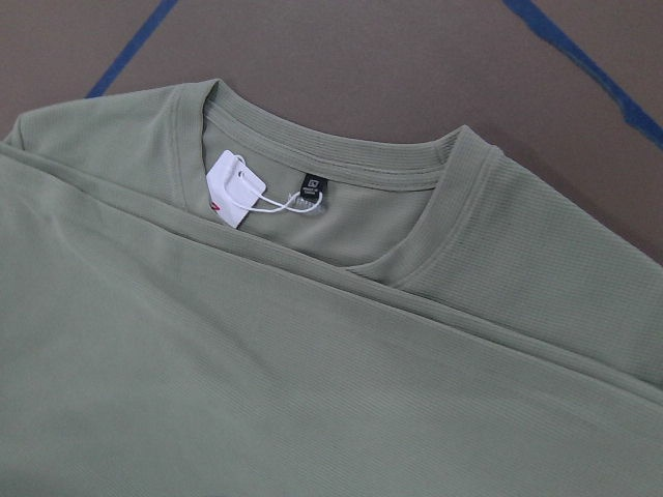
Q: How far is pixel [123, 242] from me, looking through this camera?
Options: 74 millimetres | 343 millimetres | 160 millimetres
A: 343 millimetres
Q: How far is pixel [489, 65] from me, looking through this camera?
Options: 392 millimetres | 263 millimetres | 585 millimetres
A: 263 millimetres
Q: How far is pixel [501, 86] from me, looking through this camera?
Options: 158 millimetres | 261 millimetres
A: 261 millimetres
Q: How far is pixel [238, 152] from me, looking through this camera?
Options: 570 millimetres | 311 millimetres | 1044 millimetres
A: 311 millimetres
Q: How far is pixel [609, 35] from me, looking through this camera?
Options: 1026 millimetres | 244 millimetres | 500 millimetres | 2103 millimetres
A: 244 millimetres
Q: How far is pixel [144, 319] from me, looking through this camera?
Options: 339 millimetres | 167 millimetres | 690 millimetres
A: 339 millimetres
